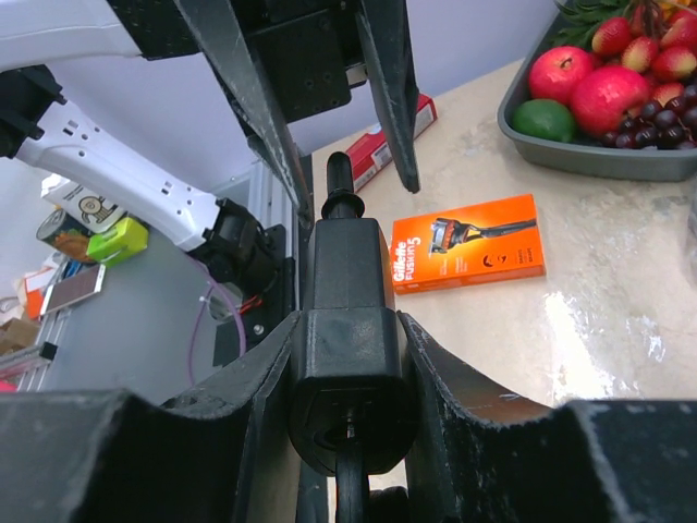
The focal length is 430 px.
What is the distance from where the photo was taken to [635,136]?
0.457 meters

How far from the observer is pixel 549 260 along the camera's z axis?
1.557 feet

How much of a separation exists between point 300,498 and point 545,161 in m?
0.485

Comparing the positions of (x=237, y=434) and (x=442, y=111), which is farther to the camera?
(x=442, y=111)

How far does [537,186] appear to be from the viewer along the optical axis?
1.745 feet

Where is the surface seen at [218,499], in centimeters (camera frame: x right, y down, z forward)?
(-2.0, 3.3, 6.0)

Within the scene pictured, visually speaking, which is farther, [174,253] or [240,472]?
[174,253]

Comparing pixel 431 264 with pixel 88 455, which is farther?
pixel 431 264

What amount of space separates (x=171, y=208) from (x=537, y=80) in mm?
477

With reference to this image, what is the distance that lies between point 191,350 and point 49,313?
438 mm

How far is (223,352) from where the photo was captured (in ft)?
1.982

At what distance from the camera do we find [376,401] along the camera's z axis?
87 millimetres

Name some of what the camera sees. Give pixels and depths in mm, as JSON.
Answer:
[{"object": "black padlock", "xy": [349, 328], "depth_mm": 92}, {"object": "dark key", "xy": [349, 479], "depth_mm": 90}]

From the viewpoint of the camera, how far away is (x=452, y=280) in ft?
1.625

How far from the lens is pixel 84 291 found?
838 millimetres

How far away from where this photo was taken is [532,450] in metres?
0.042

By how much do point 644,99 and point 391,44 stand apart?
0.441 m

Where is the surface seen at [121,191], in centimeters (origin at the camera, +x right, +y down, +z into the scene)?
(-25.2, -8.2, 45.4)
